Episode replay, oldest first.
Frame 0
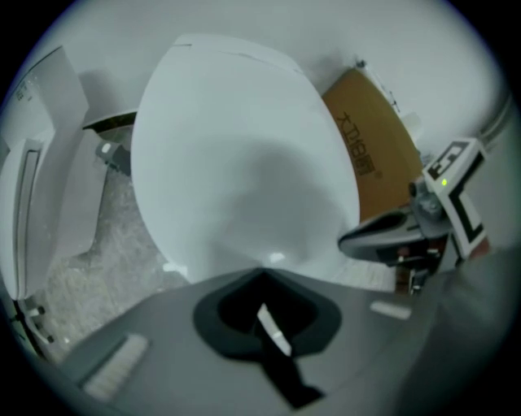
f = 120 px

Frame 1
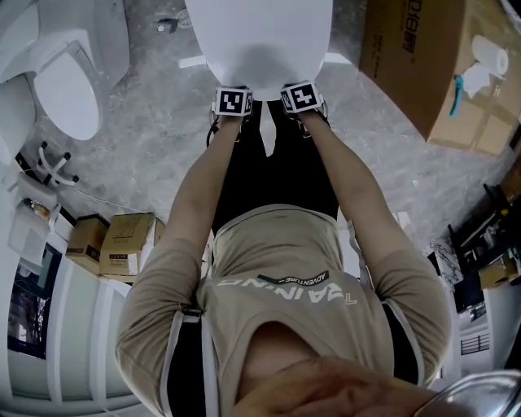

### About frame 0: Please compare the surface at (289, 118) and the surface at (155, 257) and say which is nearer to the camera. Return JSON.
{"estimate": "surface at (155, 257)"}

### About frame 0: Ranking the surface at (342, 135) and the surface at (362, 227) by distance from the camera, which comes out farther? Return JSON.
{"estimate": "surface at (342, 135)"}

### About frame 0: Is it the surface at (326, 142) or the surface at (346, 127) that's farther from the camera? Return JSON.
{"estimate": "surface at (346, 127)"}

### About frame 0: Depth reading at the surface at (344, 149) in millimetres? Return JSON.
{"estimate_mm": 228}

